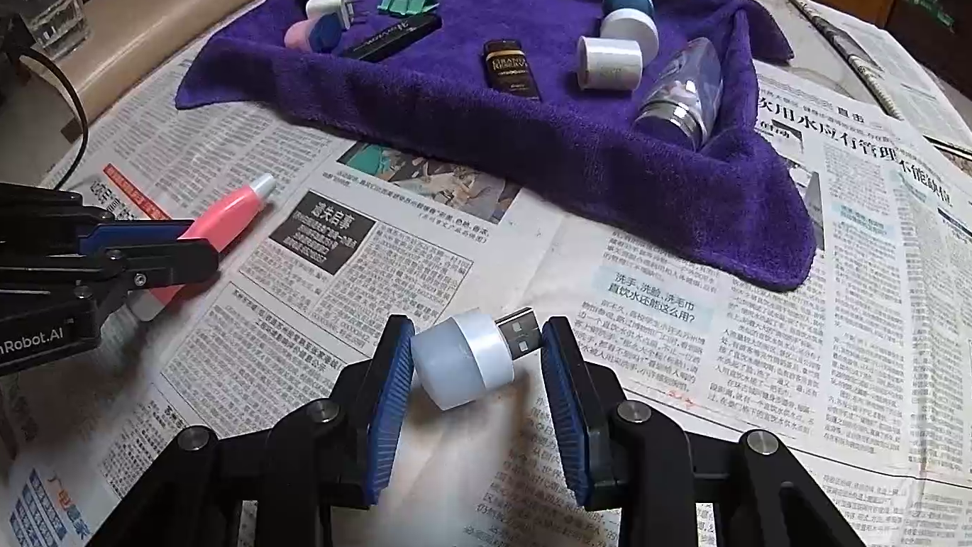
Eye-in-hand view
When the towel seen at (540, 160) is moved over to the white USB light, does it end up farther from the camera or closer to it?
closer
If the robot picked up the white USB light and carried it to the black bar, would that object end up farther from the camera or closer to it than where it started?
farther
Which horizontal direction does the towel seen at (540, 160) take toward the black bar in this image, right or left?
left
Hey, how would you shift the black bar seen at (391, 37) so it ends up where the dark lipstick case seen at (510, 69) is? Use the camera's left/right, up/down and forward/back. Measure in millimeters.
right by 72, down by 35 and back by 32
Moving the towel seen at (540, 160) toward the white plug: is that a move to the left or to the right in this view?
left
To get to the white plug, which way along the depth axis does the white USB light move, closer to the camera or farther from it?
farther
